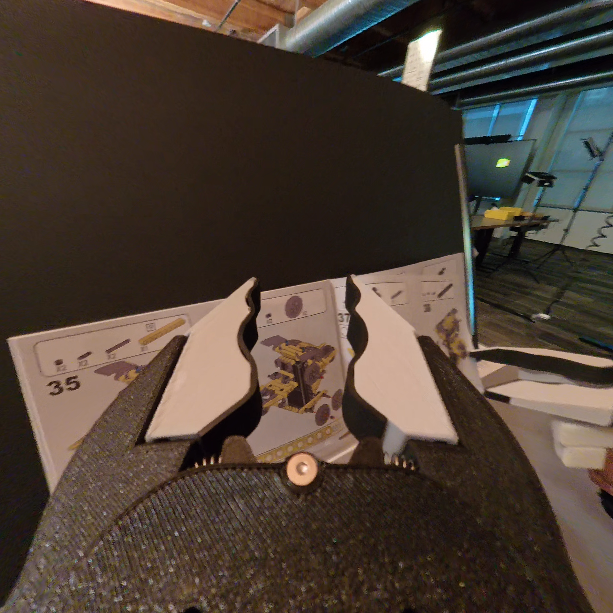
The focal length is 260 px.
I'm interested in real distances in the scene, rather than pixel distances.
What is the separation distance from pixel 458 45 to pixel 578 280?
3855 millimetres

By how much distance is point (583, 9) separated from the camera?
113.58 inches

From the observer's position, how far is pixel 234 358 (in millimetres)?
83

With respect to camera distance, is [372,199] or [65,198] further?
[372,199]

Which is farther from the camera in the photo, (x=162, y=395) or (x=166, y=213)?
(x=166, y=213)

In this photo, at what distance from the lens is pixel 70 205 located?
131 mm

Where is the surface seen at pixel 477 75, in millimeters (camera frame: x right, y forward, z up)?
(2892, 4350, 3901)

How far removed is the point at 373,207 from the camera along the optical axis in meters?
0.22

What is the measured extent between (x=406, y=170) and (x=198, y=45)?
181mm

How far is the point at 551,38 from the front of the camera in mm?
3619

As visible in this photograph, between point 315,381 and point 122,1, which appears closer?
point 315,381

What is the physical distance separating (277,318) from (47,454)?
0.14 meters

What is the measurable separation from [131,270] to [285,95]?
155 mm

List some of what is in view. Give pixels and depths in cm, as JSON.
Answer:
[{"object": "black panel", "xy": [232, 166], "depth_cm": 16.5}, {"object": "open building-instruction booklet", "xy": [291, 374], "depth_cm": 18.6}]

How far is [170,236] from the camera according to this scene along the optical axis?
0.496ft

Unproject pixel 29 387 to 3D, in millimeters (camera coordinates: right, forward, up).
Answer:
(-136, 126, -40)

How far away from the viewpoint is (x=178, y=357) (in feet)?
0.27

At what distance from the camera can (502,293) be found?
2.97 m
